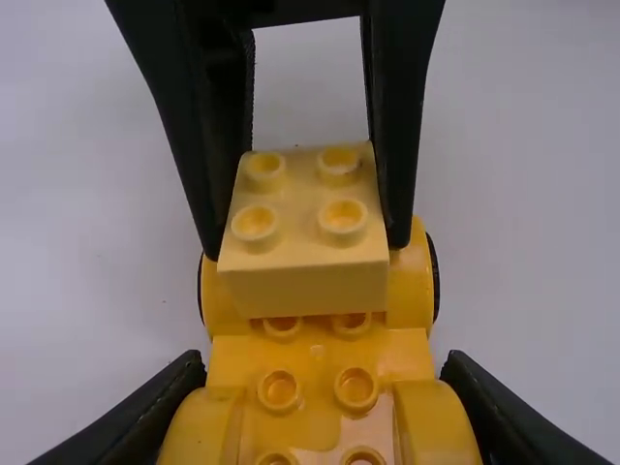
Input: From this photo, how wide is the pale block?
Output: 3 cm.
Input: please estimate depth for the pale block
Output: 8 cm.
